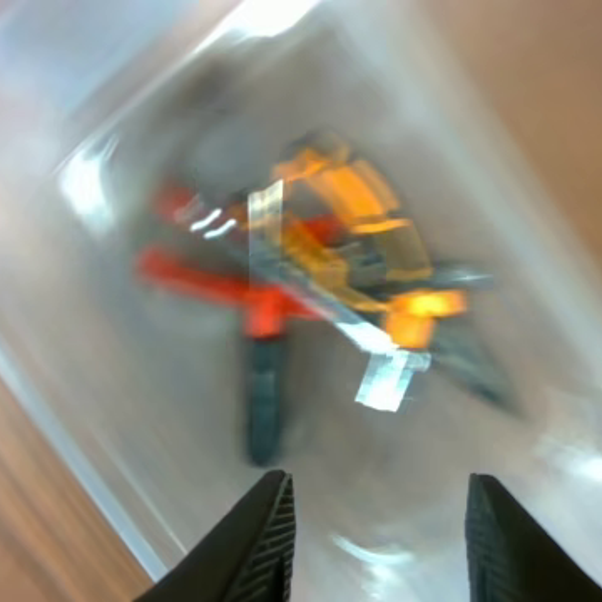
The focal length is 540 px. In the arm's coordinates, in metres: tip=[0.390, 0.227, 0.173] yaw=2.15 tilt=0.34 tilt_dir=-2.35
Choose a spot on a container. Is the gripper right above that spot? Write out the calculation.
Container: pixel (42, 106)
Going straight down, the gripper lands at: (410, 334)
Gap right in the image: about -0.200 m
Gap up in the image: about 0.119 m
Image right, in the arm's axes = (cos(yaw), sin(yaw)) = (cos(2.15), sin(2.15)) = (-0.547, 0.837)
Image up, in the arm's axes = (-sin(yaw), cos(yaw)) = (-0.837, -0.547)
Move = gap right * image right + gap up * image up = -0.200 * (-0.547, 0.837) + 0.119 * (-0.837, -0.547) = (0.010, -0.232) m
Goal = tip + move = (0.390, 0.227) + (0.010, -0.232) = (0.400, -0.005) m
Length of the move = sqrt(0.010^2 + (-0.232)^2) = 0.232 m
Lined up (within 0.02 m)? 0.232 >= 0.02, so no
